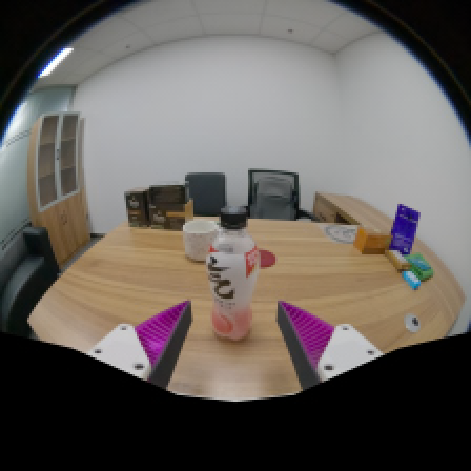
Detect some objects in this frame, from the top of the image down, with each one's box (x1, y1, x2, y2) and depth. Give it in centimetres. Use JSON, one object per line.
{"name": "black mesh office chair", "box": [248, 168, 320, 221], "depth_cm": 131.6}
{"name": "dark gray chair", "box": [185, 172, 227, 217], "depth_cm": 155.3}
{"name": "black box", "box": [147, 183, 189, 206], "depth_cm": 59.6}
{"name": "black box", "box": [124, 187, 149, 227], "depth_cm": 63.5}
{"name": "wooden cabinet", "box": [313, 191, 357, 225], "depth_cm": 123.2}
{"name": "black box", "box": [149, 200, 193, 231], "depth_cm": 62.9}
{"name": "plastic drink bottle", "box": [206, 206, 259, 341], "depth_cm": 19.6}
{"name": "white mug", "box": [183, 221, 219, 261], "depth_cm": 43.2}
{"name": "orange box", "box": [353, 225, 391, 254], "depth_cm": 49.9}
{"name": "red round coaster", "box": [259, 250, 275, 267], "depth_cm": 50.1}

